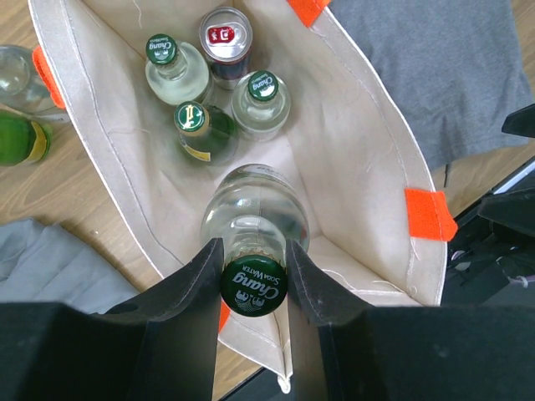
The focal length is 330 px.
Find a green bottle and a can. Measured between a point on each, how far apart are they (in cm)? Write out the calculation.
Green bottle: at (206, 129), depth ≈ 29.3 cm
Can: at (226, 31), depth ≈ 31.7 cm
Gap across the image ≈ 10.3 cm
Depth gap = 31.7 − 29.3 = 2.4 cm
Straight-line distance = √(gap across the image² + depth gap²) = √(10.3² + 2.4²) = 10.6 cm
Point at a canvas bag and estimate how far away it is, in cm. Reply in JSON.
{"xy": [346, 150], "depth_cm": 31.8}
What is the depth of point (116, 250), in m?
0.460
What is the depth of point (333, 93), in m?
0.296
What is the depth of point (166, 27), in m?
0.288
